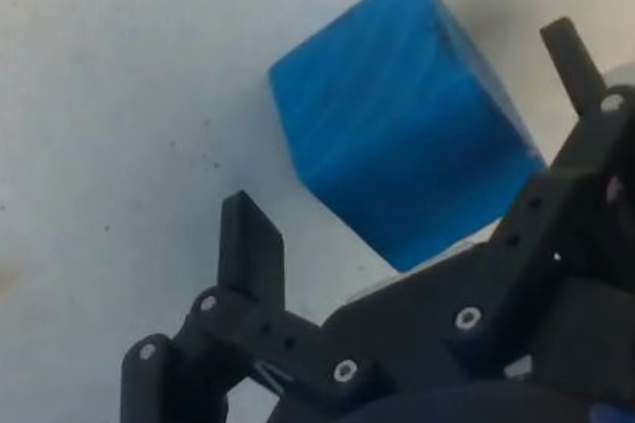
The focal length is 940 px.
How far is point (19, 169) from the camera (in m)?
0.277
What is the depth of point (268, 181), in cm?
29.4
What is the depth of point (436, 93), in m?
0.215
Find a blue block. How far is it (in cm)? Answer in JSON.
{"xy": [407, 136], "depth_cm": 22.0}
